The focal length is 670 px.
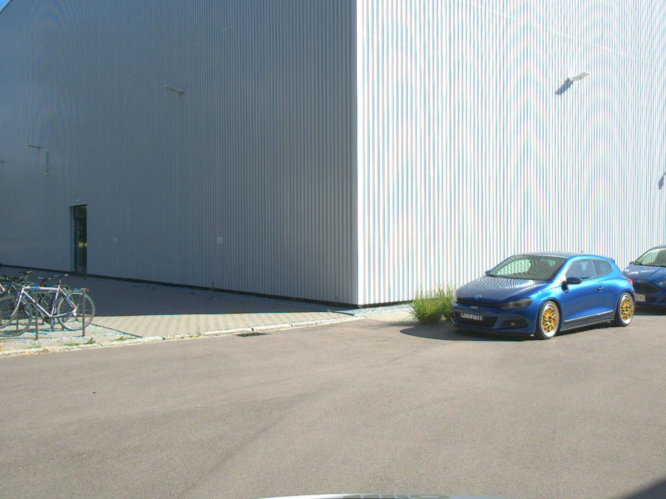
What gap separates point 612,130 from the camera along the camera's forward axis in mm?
21120

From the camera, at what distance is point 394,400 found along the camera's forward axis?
6571 millimetres

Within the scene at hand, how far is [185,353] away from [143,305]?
8.19m

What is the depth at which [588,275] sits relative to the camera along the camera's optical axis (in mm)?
13042

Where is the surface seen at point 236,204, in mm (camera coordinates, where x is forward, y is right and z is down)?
(18938, -2689, -1203)

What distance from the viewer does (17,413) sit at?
20.3 ft

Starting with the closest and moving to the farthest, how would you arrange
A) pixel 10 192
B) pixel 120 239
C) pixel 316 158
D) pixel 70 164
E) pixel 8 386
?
pixel 8 386
pixel 316 158
pixel 120 239
pixel 70 164
pixel 10 192

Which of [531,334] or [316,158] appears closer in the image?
[531,334]

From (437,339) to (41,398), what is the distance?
6.29 m

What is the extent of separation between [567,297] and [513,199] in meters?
7.21

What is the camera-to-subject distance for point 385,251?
15.2 meters

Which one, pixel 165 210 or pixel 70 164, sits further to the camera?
pixel 70 164

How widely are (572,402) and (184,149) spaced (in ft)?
55.9

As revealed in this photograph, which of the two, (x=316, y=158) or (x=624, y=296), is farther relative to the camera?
(x=316, y=158)

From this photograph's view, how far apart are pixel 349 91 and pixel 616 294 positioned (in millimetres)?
6941

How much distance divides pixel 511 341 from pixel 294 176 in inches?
301

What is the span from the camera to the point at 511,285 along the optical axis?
11371mm

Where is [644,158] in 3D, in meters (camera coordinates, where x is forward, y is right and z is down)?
(22.40, 10.60, -2.94)

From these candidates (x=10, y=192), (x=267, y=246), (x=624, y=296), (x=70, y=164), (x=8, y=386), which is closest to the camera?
(x=8, y=386)

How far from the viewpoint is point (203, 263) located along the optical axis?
67.5ft

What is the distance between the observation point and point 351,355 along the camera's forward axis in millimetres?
9376

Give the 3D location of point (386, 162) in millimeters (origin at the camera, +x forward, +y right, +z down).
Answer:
(15238, 1230, -1883)

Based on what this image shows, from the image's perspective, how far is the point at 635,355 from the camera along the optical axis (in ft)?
31.6
